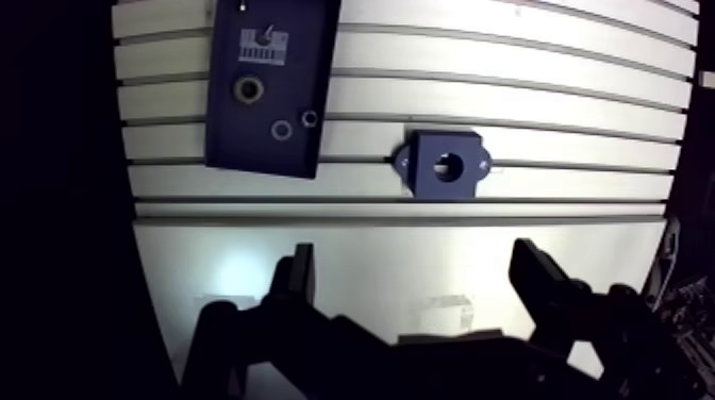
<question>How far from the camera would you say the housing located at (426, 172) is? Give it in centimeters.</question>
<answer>45.1 centimeters</answer>
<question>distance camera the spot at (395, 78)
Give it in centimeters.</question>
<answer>43.3 centimeters</answer>
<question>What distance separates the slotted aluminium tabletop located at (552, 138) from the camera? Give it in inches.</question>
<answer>18.3 inches</answer>
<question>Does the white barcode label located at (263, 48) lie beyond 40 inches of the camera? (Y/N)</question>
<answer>N</answer>
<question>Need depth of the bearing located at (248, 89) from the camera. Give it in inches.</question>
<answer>16.6 inches</answer>
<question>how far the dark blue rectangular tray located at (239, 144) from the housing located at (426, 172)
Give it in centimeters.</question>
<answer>21.2 centimeters</answer>
